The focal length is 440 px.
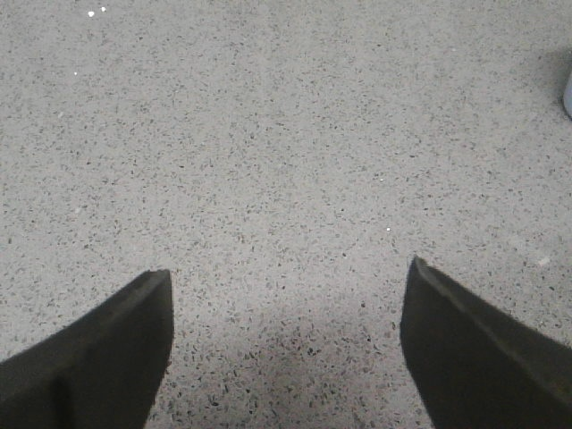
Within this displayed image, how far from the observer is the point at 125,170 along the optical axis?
0.307 meters

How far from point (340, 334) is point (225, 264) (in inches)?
3.16

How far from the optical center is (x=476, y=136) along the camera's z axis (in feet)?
1.074

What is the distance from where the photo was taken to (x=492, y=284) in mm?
266

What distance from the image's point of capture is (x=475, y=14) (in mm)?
403

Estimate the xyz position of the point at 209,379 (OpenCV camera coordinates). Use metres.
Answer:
(-0.041, 0.099, 0.236)

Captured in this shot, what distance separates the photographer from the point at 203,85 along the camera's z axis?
35.2 cm

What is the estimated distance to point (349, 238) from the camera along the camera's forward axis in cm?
28.1

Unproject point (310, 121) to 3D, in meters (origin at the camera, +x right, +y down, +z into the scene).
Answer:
(0.018, -0.055, 0.333)

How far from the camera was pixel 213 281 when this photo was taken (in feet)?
0.868

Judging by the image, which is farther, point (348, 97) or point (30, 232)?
point (348, 97)

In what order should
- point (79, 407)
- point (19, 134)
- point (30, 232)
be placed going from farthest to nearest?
point (19, 134) → point (30, 232) → point (79, 407)

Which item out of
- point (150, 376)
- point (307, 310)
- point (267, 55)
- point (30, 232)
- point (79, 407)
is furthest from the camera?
point (267, 55)

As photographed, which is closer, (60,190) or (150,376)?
(150,376)

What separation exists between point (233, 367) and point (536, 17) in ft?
1.304

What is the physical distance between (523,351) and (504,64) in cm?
35.2

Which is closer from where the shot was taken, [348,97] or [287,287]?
[287,287]

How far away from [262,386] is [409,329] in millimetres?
146

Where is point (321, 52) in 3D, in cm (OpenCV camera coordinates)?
(2.9, -12.1, 37.4)

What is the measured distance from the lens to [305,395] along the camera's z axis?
0.232m

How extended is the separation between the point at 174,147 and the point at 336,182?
0.120 m

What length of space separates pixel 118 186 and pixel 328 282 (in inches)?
6.14

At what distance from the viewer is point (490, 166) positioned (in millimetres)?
313
